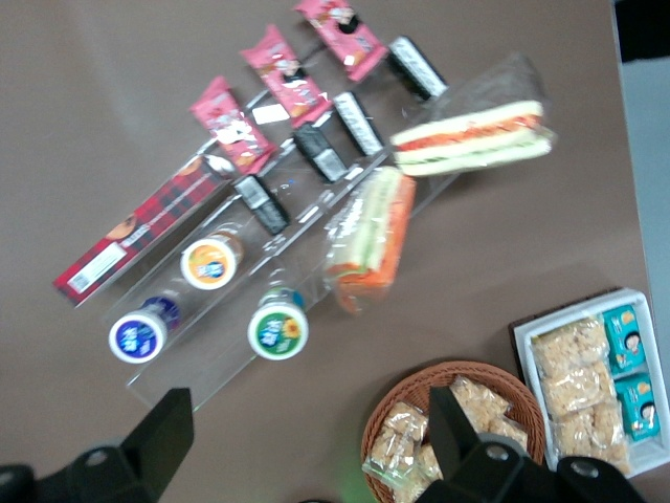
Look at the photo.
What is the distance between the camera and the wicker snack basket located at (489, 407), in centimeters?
Close to 63.1 centimeters.
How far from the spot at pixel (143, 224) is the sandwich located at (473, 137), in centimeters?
I'd say 37.6 centimeters.
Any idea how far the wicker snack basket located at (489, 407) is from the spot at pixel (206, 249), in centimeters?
That's roughly 49.5 centimeters.
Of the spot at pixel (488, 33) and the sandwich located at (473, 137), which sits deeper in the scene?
The spot at pixel (488, 33) sits farther back.
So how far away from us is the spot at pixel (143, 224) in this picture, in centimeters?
The depth is 47.0 centimeters.
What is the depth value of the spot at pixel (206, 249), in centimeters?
Approximately 42.4 centimeters.
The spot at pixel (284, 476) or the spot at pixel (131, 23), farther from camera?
The spot at pixel (284, 476), I'd say.
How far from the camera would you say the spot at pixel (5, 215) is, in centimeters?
Looks like 56.1 centimeters.
